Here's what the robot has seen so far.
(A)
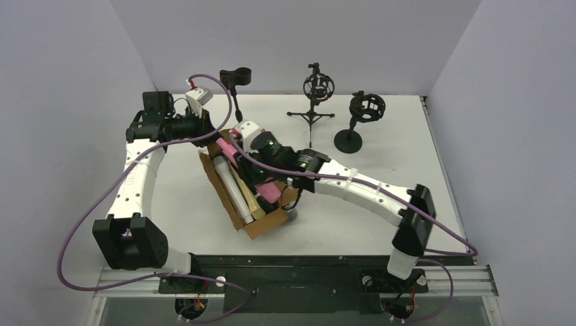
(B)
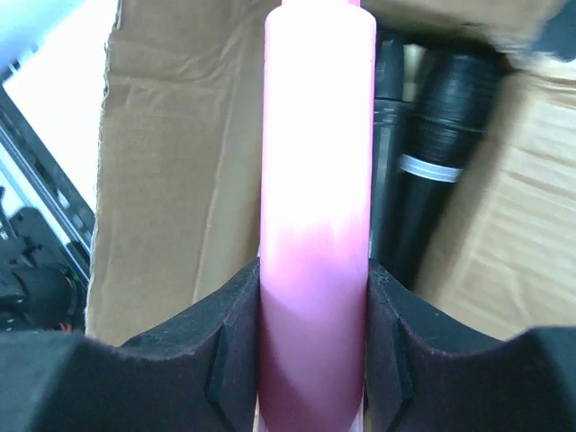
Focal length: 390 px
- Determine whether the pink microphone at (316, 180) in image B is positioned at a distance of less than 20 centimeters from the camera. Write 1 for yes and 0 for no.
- 1
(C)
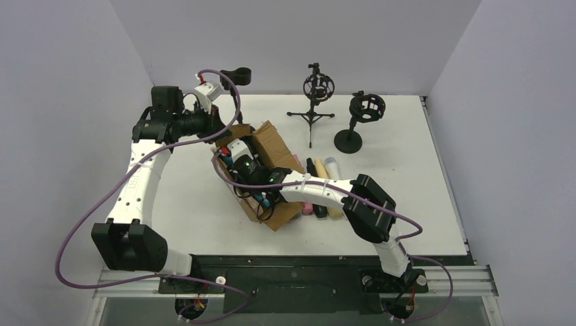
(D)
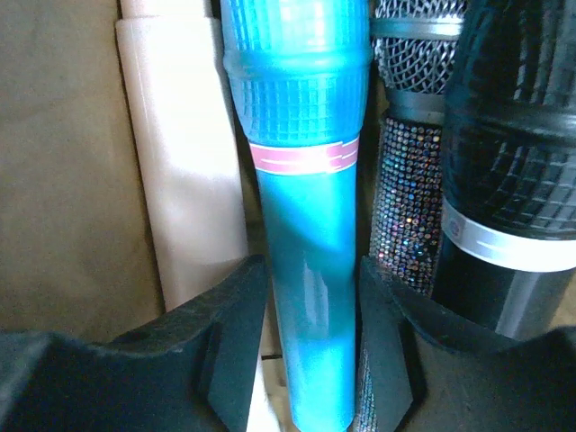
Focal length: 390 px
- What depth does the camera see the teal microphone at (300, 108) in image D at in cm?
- 10.2 centimeters
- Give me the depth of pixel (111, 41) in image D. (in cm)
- 10.8 centimeters
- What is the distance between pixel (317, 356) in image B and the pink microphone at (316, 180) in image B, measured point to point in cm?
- 4.8 centimeters
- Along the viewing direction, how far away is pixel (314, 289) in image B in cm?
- 10.5 centimeters
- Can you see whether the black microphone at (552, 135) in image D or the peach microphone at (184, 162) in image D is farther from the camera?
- the peach microphone
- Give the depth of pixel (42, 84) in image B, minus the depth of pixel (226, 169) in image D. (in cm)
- 34.1 centimeters
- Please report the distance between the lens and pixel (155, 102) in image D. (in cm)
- 11.0 centimeters
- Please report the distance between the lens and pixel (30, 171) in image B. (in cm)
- 45.2 centimeters
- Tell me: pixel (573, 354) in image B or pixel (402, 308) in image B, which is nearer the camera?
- pixel (573, 354) in image B
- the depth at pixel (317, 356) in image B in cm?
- 10.6 centimeters
